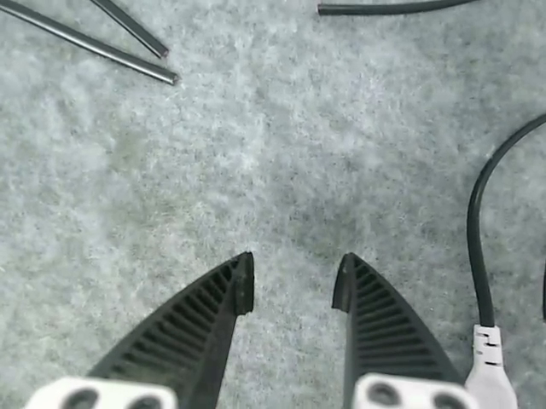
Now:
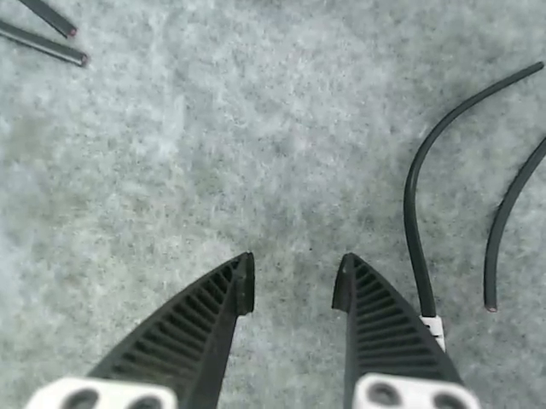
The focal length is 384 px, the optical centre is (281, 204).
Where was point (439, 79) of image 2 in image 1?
[506, 99]
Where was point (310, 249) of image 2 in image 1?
[377, 258]
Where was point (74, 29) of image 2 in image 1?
[167, 50]
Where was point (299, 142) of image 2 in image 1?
[368, 158]
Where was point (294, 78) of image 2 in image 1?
[366, 97]
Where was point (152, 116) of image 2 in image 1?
[235, 131]
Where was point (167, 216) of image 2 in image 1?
[247, 223]
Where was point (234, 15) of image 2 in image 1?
[311, 37]
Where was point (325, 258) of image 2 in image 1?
[390, 267]
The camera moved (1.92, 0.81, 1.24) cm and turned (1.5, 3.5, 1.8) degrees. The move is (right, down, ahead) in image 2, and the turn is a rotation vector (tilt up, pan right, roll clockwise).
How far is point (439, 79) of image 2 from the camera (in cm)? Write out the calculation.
Match in image 1: (506, 99)
Lens distortion: small
With the camera's turn undone = (506, 99) rotated by (-1.5, -3.5, -1.8) degrees = (471, 107)
Parallax in x = 471 - 439 = 32 px
Pixels from centre = 471 - 281 = 190 px
Depth = (focal length · move right - pixels from centre · move ahead) / parallax = (384 · 1.92 - 190 · 1.24) / 32 = (737.28 - 235.6) / 32 = 501.68 / 32 = 15.7 cm
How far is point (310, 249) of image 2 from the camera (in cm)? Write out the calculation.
Match in image 1: (377, 258)
Lens distortion: small
With the camera's turn undone = (377, 258) rotated by (-1.5, -3.5, -1.8) degrees = (355, 265)
Parallax in x = 355 - 310 = 45 px
Pixels from centre = 355 - 281 = 74 px
Depth = (focal length · move right - pixels from centre · move ahead) / parallax = (384 · 1.92 - 74 · 1.24) / 45 = (737.28 - 91.76) / 45 = 645.52 / 45 = 14.3 cm
